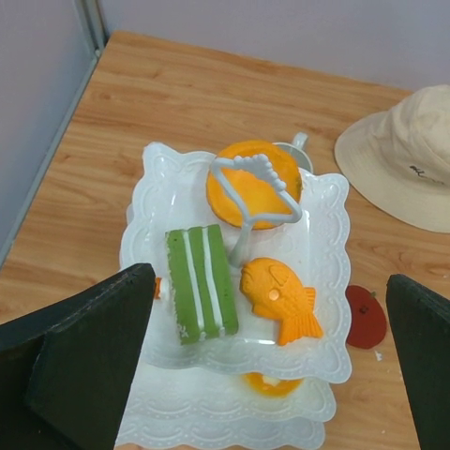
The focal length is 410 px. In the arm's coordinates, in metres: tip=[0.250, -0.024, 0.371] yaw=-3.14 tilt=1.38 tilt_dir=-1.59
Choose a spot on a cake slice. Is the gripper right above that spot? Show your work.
Cake slice: pixel (202, 286)
Spot straight below the gripper: (246, 345)
Error right in the picture ≈ -0.029 m
Error up in the picture ≈ 0.025 m
Picture right, in the arm's axes = (cos(yaw), sin(yaw)) = (cos(-3.14), sin(-3.14)) = (-1.000, -0.002)
Picture up, in the arm's axes = (-sin(yaw), cos(yaw)) = (0.002, -1.000)
Move = error right × picture right + error up × picture up = -0.029 × (-1.000, -0.002) + 0.025 × (0.002, -1.000) = (0.029, -0.025) m
Goal = tip + move = (0.250, -0.024) + (0.029, -0.025) = (0.279, -0.049) m
Distance to move = √(0.029² + (-0.025)²) = 0.038 m
Lined up (within 0.02 m)? 0.038 ≥ 0.02, so no
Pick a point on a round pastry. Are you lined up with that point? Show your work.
Round pastry: pixel (260, 197)
Spot straight below the gripper: (246, 345)
Error right in the picture ≈ 0.000 m
Error up in the picture ≈ 0.081 m
Picture right, in the arm's axes = (cos(yaw), sin(yaw)) = (cos(-3.14), sin(-3.14)) = (-1.000, -0.002)
Picture up, in the arm's axes = (-sin(yaw), cos(yaw)) = (0.002, -1.000)
Move = error right × picture right + error up × picture up = 0.000 × (-1.000, -0.002) + 0.081 × (0.002, -1.000) = (0.000, -0.081) m
Goal = tip + move = (0.250, -0.024) + (0.000, -0.081) = (0.250, -0.105) m
Distance to move = √(0.000² + (-0.081)²) = 0.081 m
Lined up (within 0.02 m)? 0.081 ≥ 0.02, so no
